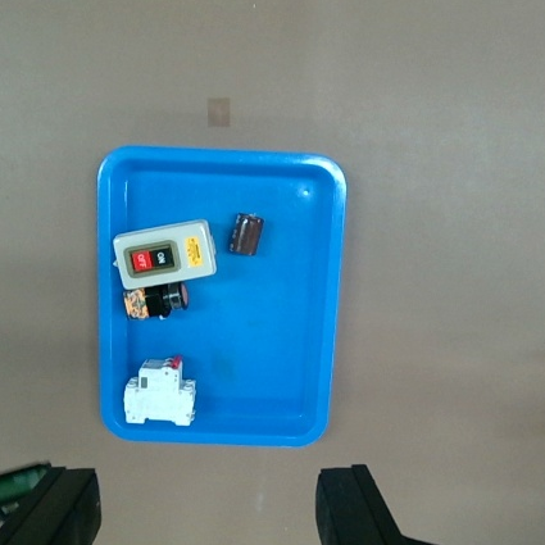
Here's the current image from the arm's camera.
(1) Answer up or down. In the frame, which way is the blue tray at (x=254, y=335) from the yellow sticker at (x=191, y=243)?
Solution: down
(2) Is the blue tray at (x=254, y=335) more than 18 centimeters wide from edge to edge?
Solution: yes
